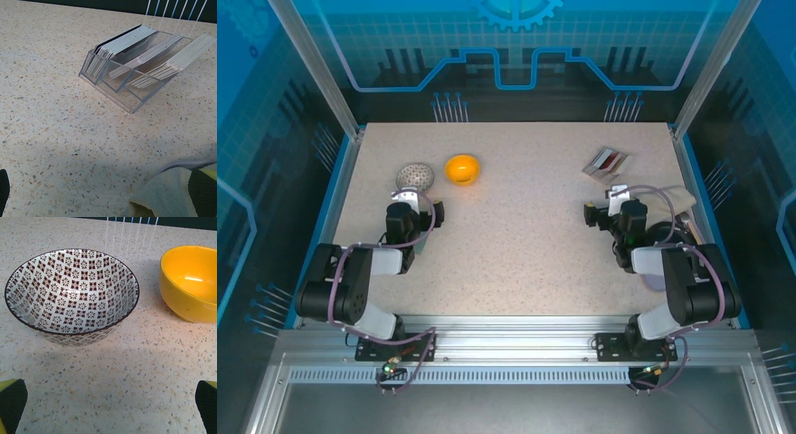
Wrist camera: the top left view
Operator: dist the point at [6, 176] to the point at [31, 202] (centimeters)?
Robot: Around 7.6 cm, point to point.
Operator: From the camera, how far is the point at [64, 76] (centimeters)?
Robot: Its depth is about 25.4 cm.
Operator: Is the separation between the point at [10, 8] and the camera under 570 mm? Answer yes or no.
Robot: Yes.
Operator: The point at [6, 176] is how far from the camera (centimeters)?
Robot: The depth is 8.9 cm.
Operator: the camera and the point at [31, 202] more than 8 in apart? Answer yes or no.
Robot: No.
